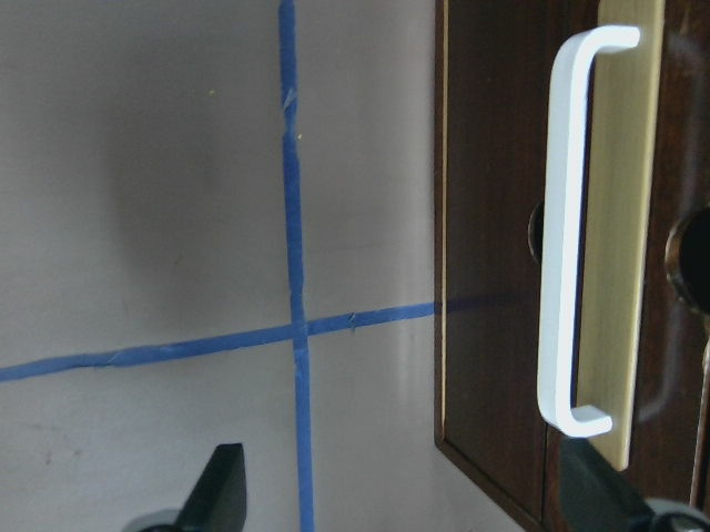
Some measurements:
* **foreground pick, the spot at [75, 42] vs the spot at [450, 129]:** the spot at [75, 42]
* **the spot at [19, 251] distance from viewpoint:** 26.4 cm
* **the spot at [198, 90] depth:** 28.7 cm
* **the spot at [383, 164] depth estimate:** 33.9 cm
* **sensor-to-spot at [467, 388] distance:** 32.9 cm
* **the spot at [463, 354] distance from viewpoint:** 33.1 cm
